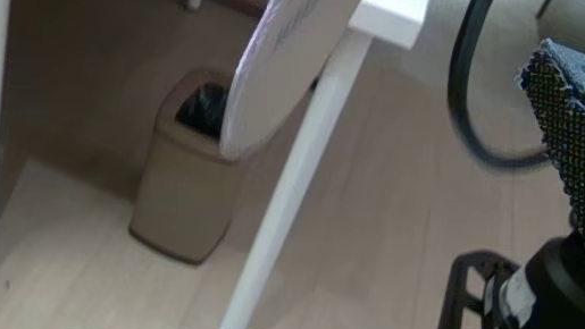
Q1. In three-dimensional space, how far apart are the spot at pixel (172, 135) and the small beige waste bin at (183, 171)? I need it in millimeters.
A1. roughly 73 mm

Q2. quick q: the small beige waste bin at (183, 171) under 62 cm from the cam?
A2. no

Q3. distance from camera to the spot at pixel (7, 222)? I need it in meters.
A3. roughly 1.314 m

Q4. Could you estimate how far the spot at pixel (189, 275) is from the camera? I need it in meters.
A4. roughly 1.372 m

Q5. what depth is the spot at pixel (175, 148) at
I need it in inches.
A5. roughly 48.4 in

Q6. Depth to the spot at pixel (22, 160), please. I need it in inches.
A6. roughly 56.3 in

